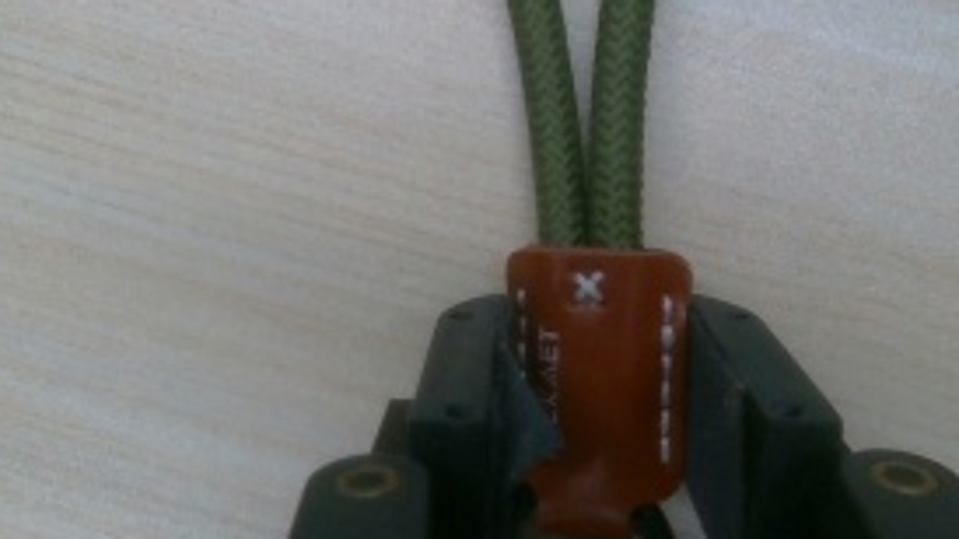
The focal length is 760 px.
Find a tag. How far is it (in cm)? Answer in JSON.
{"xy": [600, 299], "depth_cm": 8.7}
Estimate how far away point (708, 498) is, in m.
0.09
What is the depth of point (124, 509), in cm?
12.5
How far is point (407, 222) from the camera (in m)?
0.12
